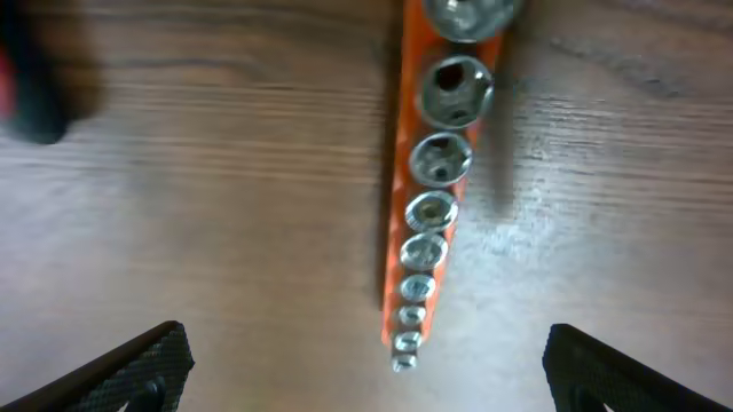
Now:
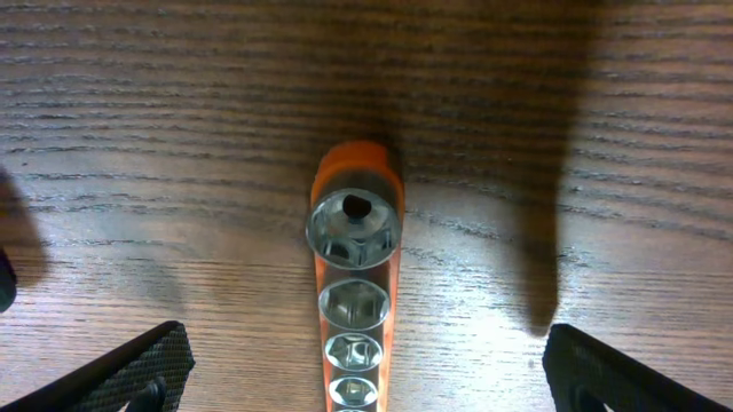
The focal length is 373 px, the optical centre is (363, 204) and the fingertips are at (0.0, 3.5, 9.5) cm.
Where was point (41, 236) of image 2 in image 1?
[99, 55]
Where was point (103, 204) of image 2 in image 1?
[168, 11]
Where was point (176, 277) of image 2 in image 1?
[241, 107]
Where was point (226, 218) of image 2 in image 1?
[300, 28]
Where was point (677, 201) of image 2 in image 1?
out of view
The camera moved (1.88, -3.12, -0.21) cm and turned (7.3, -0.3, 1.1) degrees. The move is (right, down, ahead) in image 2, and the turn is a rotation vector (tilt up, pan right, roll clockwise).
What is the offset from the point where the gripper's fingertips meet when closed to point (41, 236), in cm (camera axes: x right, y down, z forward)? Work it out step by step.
Same point in image 1: (99, 55)
Lens distortion: small
Corrected for the turn = (99, 55) rotated by (-7.3, 0.3, -1.1) degrees = (110, 113)
Parallax in y = 113 - 236 = -123 px
Pixels from centre = 113 - 204 = -91 px
Depth = (focal length * move down - pixels from centre * move ahead) / parallax = (373 * (-3.12) - (-91) * (-0.21)) / (-123) = (-1163.76 - 19.11) / (-123) = -1182.87 / (-123) = 9.6 cm
Right of the camera = (x - centre x) * depth / focal length = (41 - 363) * 9.6 / 373 = -8.3 cm
Down from the camera = (y - centre y) * depth / focal length = (236 - 204) * 9.6 / 373 = 0.8 cm
Offset = (right, down, depth) - fingertips = (-8.3, 0.8, 9.6) - (0.0, 3.5, 9.5) = (-8.3, -2.7, 0.1) cm
Between the fingers? no
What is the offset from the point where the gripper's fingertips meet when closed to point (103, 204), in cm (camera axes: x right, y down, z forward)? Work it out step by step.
Same point in image 1: (168, 11)
Lens distortion: small
Corrected for the turn = (168, 11) rotated by (-7.3, 0.3, -1.1) degrees = (178, 72)
Parallax in y = 72 - 204 = -132 px
Pixels from centre = 72 - 204 = -132 px
Depth = (focal length * move down - pixels from centre * move ahead) / parallax = (373 * (-3.12) - (-132) * (-0.21)) / (-132) = (-1163.76 - 27.72) / (-132) = -1191.48 / (-132) = 9.0 cm
Right of the camera = (x - centre x) * depth / focal length = (103 - 363) * 9.0 / 373 = -6.3 cm
Down from the camera = (y - centre y) * depth / focal length = (204 - 204) * 9.0 / 373 = 0.0 cm
Offset = (right, down, depth) - fingertips = (-6.3, 0.0, 9.0) - (0.0, 3.5, 9.5) = (-6.3, -3.5, -0.5) cm
Between the fingers? no
